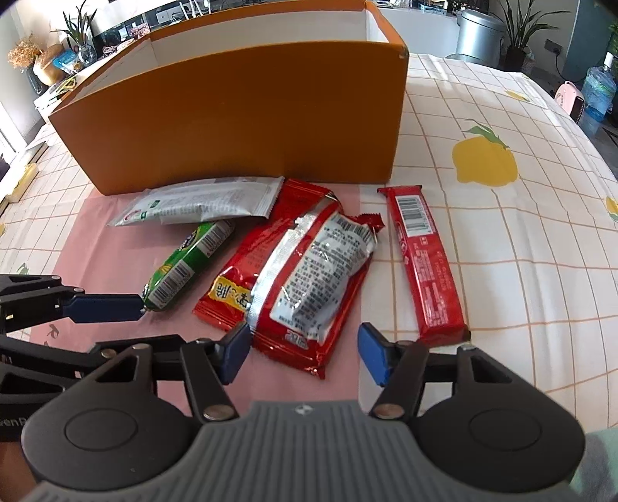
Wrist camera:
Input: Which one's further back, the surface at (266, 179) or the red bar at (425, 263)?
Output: surface at (266, 179)
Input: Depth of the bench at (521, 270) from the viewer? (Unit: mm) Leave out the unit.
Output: 169
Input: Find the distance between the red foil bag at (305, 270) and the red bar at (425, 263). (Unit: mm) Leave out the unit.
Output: 72
